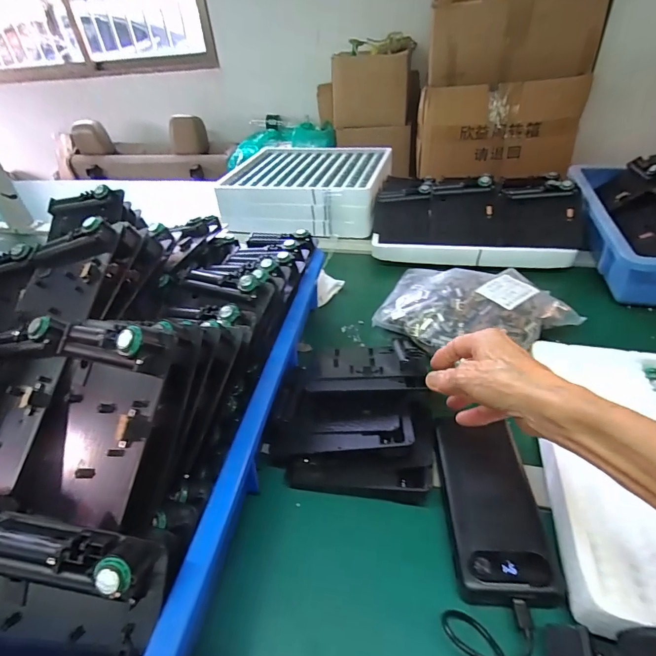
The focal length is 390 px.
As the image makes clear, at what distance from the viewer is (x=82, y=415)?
281 mm

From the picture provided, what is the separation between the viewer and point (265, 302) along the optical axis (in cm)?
40.7

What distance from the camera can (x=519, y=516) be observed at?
1.034 ft

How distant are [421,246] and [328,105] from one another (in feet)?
6.500

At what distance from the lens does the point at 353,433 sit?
36.8 cm

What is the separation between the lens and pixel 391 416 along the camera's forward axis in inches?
15.08

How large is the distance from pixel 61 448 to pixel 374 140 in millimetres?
2100

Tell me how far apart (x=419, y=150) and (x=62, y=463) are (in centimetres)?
199.0

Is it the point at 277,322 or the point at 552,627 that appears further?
the point at 277,322

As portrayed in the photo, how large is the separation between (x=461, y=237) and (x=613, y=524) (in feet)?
1.566

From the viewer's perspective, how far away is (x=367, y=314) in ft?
1.958

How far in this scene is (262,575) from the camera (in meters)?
0.321

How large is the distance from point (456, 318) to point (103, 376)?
15.11 inches

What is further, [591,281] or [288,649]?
[591,281]

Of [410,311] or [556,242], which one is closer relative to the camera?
[410,311]

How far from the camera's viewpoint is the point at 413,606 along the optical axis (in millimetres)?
311

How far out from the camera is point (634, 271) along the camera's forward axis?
0.525m

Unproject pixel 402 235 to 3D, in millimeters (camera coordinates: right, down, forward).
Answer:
(132, -165, 701)

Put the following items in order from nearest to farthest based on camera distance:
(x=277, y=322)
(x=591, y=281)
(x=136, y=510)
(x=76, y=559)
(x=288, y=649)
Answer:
(x=76, y=559), (x=136, y=510), (x=288, y=649), (x=277, y=322), (x=591, y=281)

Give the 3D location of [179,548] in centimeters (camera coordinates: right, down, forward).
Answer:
(-9.4, 14.0, 24.9)

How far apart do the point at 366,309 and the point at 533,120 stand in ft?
5.197

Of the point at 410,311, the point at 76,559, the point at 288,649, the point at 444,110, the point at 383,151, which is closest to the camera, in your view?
the point at 76,559

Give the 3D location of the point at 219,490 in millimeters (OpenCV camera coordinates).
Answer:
(-79, 118, 286)
